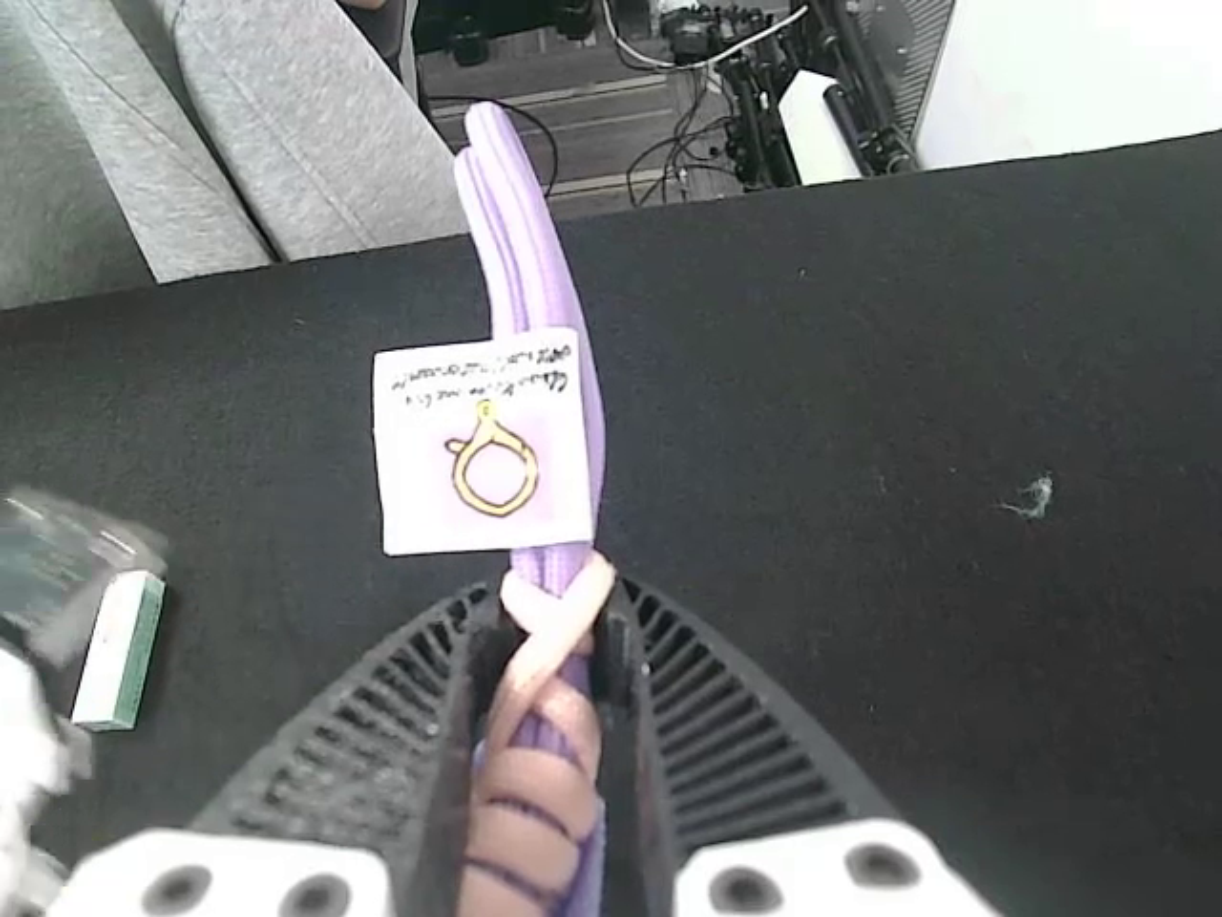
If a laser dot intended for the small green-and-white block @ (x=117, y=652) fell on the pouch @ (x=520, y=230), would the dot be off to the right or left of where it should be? right
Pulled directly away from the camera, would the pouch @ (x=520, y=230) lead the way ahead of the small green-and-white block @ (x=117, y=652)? no
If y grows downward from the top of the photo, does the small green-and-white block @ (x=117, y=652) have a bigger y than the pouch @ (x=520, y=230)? yes
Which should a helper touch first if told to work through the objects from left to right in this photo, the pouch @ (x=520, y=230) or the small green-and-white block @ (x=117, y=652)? the small green-and-white block
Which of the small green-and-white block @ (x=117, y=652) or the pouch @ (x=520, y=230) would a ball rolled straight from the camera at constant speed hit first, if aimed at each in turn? the pouch
